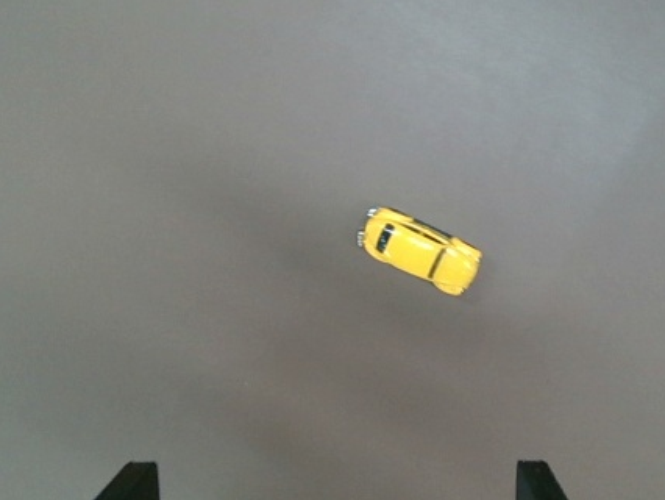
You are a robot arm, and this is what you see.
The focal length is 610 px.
The true width of the car is 4 centimeters.
Physically, the car is about 11 centimeters in length.
In this image, the depth of the car is roughly 52 centimeters.
